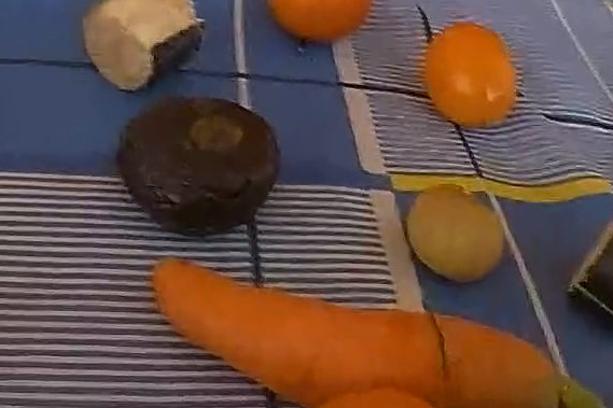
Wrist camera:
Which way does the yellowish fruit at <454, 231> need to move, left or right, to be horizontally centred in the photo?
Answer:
Left
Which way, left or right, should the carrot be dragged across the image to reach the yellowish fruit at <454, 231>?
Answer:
Right
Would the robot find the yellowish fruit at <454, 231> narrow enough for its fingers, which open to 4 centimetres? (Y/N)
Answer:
Y
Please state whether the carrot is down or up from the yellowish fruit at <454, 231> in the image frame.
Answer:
Down
